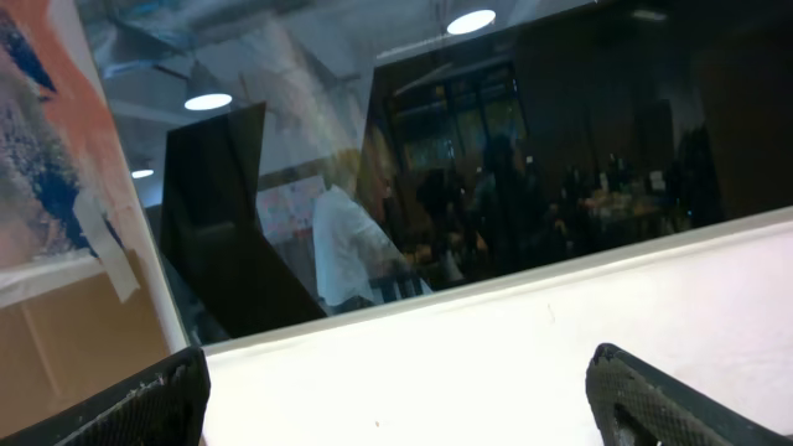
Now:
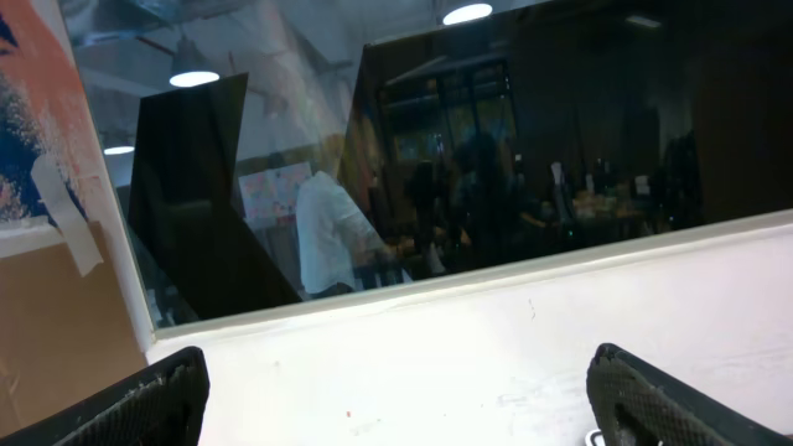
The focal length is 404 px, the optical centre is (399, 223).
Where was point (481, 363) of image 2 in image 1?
[505, 366]
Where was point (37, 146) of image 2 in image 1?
[77, 184]
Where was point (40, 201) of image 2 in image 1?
[82, 234]
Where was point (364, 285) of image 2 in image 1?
[384, 296]
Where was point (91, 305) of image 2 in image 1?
[129, 328]
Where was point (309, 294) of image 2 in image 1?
[329, 306]
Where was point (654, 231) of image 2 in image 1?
[674, 226]
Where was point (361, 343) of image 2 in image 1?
[385, 352]
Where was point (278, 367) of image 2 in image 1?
[307, 378]
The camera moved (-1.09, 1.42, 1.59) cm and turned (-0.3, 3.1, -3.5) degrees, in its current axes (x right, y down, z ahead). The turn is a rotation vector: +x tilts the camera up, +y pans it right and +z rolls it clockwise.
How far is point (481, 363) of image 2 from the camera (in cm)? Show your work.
Same point in image 1: (505, 366)
Lens distortion: small
Without the rotation = (505, 366) rotated by (0.3, -3.1, 3.5) degrees = (473, 367)
Parallax in x = 473 - 481 = -8 px, too small to triangulate
Estimated depth ~ 69.8 cm
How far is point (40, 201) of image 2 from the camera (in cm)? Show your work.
Same point in image 1: (82, 234)
Lens distortion: small
Without the rotation = (82, 234) rotated by (0.3, -3.1, 3.5) degrees = (45, 211)
Parallax in y = 211 - 201 = 10 px
Pixels from centre = 211 - 223 = -12 px
Depth = (focal length * move down - pixels from centre * move ahead) / parallax = (404 * 1.42 - (-12) * 1.59) / 10 = (573.68 - (-19.08)) / 10 = 592.76 / 10 = 59.3 cm
